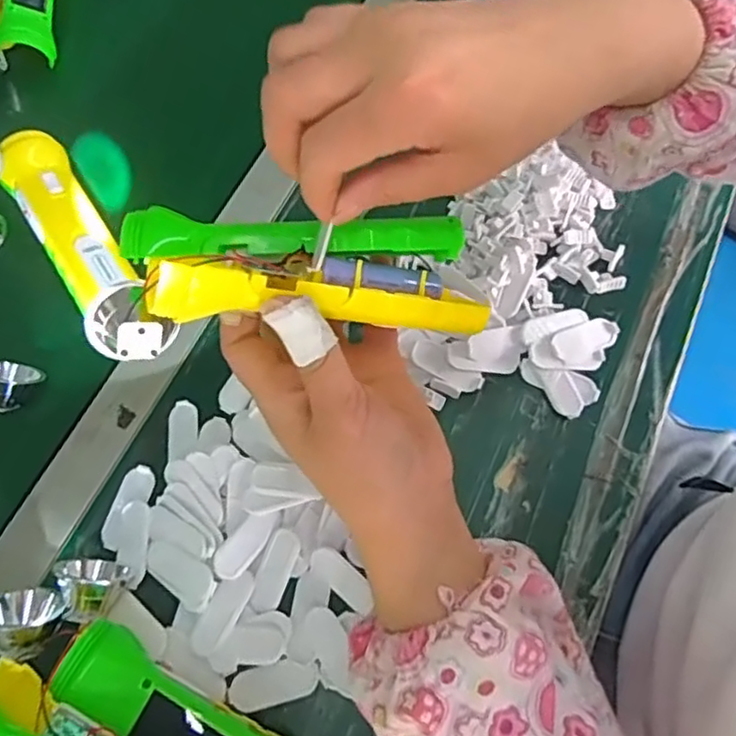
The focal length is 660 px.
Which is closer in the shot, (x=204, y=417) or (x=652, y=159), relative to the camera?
(x=652, y=159)

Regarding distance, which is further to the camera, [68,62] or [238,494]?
[68,62]

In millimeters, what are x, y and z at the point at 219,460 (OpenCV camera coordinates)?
(-91, 55, 407)

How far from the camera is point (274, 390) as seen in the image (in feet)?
0.998

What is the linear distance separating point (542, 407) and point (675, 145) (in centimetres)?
19.0

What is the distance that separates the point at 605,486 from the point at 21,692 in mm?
333

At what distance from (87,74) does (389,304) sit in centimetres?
48.0

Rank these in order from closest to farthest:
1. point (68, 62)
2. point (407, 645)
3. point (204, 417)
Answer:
1. point (407, 645)
2. point (204, 417)
3. point (68, 62)

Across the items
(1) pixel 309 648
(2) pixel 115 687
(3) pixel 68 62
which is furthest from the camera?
(3) pixel 68 62

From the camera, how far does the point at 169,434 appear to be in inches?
16.67

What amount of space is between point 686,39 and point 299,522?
31.2 cm

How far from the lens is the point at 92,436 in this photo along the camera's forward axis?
0.432 meters

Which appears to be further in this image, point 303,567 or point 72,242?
point 72,242

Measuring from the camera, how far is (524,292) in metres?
0.456

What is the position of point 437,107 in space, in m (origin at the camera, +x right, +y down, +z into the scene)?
(0.024, -0.091, 0.222)

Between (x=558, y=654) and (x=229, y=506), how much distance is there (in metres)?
0.194

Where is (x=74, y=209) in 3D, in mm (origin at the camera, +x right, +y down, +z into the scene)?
(-214, -115, 459)

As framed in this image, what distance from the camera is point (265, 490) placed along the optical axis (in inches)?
15.56

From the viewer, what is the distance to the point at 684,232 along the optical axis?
479mm

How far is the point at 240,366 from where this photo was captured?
315 mm

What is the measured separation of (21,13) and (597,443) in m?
0.587

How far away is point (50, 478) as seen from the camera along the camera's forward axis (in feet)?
1.399

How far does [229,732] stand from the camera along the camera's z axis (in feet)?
1.126
